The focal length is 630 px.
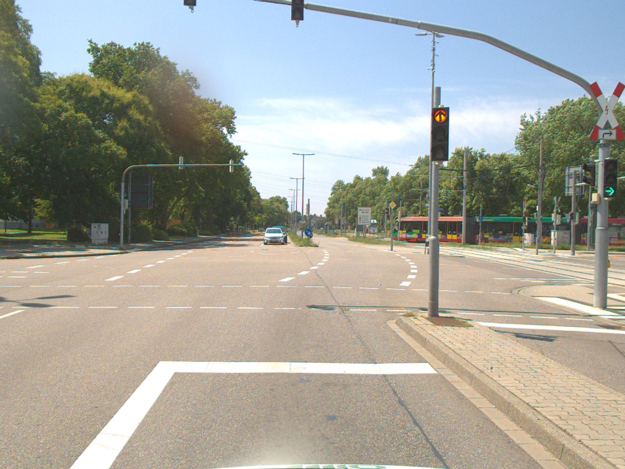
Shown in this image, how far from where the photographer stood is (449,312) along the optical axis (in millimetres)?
10763

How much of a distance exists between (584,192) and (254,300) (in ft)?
250

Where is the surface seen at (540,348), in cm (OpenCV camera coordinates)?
(296, 141, 824)

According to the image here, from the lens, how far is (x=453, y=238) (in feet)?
255

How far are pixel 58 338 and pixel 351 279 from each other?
11057 millimetres

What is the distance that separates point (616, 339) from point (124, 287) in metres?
10.9

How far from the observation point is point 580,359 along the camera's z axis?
7627mm

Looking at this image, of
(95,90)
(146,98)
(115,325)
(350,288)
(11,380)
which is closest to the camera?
(11,380)

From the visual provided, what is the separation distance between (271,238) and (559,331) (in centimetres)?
4684

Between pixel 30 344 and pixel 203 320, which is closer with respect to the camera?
pixel 30 344

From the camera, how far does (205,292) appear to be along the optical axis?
14407 mm

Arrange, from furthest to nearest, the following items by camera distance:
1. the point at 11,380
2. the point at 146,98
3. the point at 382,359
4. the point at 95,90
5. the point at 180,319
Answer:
the point at 146,98 → the point at 95,90 → the point at 180,319 → the point at 382,359 → the point at 11,380

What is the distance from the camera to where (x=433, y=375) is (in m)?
6.58

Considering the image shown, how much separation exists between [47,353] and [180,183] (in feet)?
200

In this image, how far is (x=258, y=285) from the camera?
1612cm

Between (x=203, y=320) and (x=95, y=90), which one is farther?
(x=95, y=90)

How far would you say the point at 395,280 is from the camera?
18.9m

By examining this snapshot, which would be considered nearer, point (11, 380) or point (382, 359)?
point (11, 380)

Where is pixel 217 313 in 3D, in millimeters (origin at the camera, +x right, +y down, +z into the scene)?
(-1687, 1330, 11148)

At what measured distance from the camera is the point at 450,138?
9820mm

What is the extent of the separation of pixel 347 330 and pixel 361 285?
735cm

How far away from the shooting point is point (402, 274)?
71.0 feet

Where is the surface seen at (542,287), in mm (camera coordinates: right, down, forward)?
(6748, 1484, 18642)
